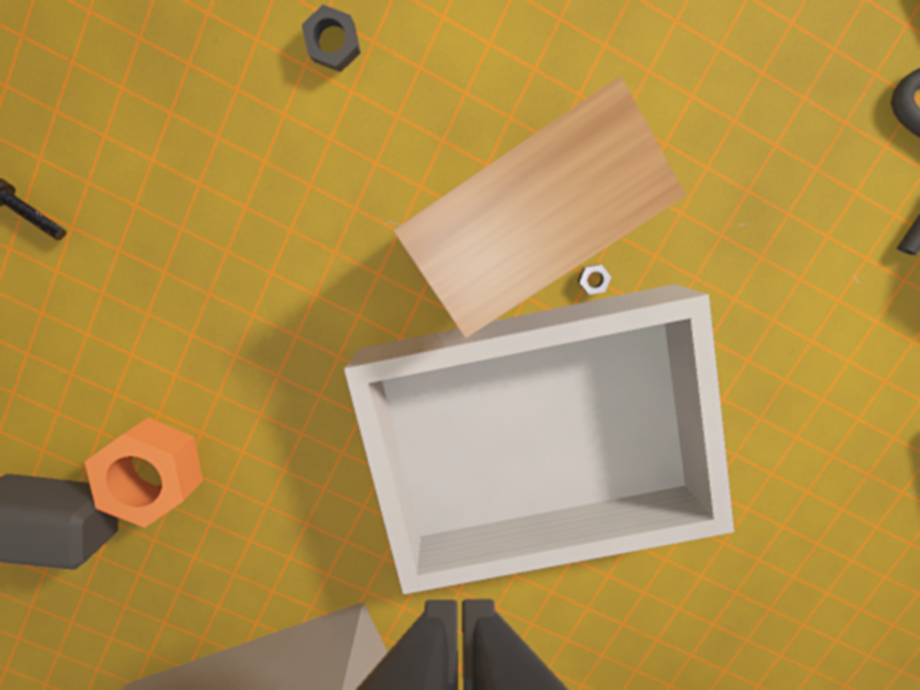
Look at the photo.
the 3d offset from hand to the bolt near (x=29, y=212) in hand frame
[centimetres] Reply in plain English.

Seen from the gripper's frame, the fingertips reach the bolt near (x=29, y=212) by moving 14.7 centimeters left, 9.8 centimeters up and 8.1 centimeters forward.

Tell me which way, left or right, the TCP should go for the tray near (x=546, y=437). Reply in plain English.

For alignment with the tray near (x=546, y=437), the direction of travel is right.

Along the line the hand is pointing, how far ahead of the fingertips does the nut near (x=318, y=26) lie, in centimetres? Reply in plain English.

The remaining forward travel before the fingers are even with the nut near (x=318, y=26) is 8.1 centimeters.

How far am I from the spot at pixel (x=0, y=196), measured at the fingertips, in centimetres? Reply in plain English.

The separation between the fingertips and the spot at pixel (x=0, y=196) measures 20.3 centimeters.

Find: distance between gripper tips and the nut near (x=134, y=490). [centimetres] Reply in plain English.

The straight-line distance between the gripper tips and the nut near (x=134, y=490) is 14.8 centimeters.

